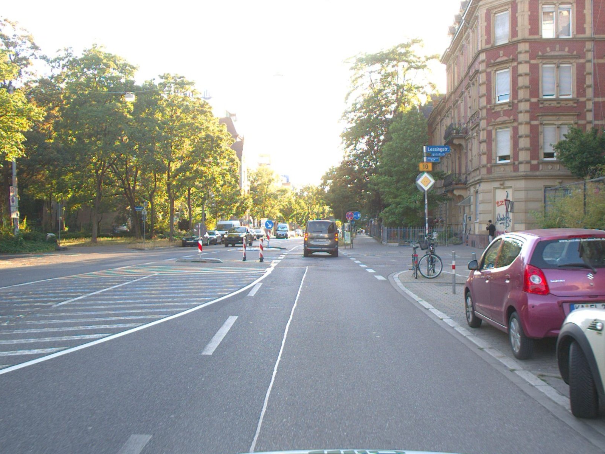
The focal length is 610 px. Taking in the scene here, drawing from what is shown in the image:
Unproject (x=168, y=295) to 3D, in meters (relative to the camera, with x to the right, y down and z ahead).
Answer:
(-2.87, 1.40, 13.20)

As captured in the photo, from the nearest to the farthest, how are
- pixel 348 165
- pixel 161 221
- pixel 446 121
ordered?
pixel 446 121 → pixel 348 165 → pixel 161 221

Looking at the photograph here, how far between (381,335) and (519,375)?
2.52 meters

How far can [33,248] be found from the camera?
132 ft

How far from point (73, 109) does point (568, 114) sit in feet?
123

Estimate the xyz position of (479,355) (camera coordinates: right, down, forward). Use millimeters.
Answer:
(2148, 1481, 7343)

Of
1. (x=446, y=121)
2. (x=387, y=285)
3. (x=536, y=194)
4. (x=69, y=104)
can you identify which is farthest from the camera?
(x=446, y=121)

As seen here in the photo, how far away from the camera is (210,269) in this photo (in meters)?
20.9

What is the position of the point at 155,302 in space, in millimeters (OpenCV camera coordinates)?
(-2811, 1390, 11847)

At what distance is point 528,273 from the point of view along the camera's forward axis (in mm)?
6963

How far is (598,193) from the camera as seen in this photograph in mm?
15826

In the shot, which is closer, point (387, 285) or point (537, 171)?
point (387, 285)

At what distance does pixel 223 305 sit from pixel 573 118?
103ft

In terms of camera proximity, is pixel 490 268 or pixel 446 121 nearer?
pixel 490 268

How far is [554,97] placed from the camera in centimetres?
3577

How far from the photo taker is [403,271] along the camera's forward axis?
68.2 ft

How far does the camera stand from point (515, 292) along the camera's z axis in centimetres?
729

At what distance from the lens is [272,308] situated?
447 inches

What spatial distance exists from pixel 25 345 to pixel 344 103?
5347 centimetres

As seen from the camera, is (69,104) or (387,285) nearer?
(387,285)

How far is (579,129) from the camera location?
33365mm

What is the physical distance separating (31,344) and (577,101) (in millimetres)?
35783

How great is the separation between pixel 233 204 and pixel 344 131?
57.1 feet
